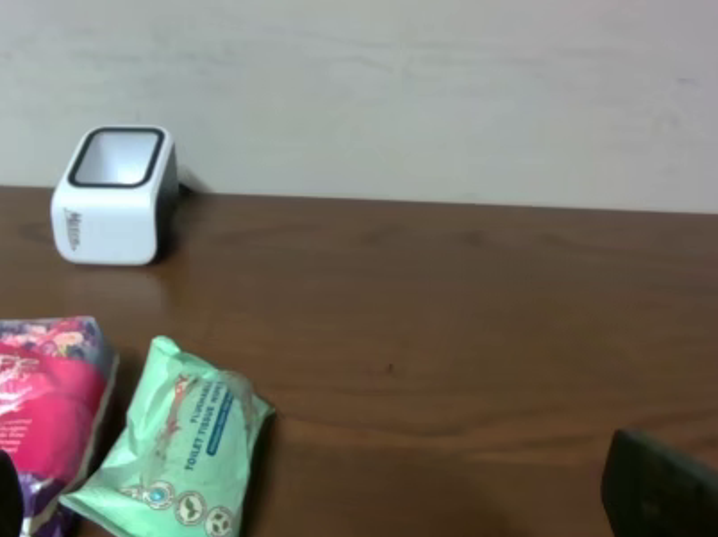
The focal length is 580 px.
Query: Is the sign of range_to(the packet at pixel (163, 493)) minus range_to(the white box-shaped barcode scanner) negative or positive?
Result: negative
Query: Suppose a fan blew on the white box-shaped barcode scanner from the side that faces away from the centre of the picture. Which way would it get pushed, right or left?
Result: right
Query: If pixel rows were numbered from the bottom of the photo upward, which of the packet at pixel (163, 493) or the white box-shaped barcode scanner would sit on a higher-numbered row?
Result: the white box-shaped barcode scanner
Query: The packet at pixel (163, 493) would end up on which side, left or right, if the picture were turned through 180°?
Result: right
